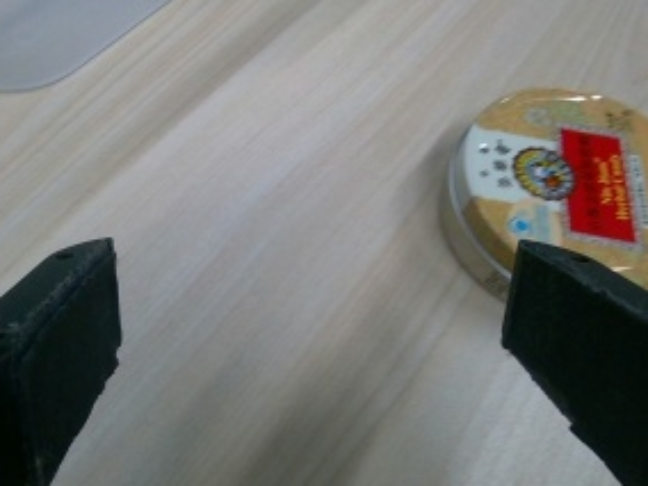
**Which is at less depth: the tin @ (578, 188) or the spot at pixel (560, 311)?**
the spot at pixel (560, 311)

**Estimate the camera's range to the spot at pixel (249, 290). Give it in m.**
0.15 m

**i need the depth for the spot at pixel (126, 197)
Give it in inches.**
6 in

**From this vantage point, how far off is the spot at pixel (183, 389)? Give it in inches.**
5 in

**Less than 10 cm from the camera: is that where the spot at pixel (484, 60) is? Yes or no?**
no

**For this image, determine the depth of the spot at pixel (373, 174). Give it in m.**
0.17 m

